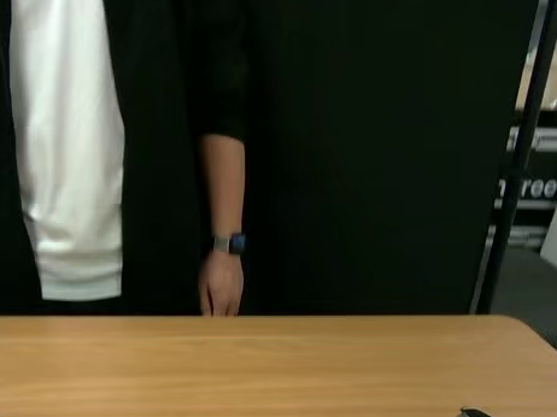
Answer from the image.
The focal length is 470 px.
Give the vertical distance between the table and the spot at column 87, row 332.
It's 0.0 in up.
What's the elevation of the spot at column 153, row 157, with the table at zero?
Its height is 9.0 in.
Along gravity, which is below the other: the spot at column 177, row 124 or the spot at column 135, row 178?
It's the spot at column 135, row 178.
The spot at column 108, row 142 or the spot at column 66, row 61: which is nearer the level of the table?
It's the spot at column 108, row 142.
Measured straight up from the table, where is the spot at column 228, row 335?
It's 0.0 in up.
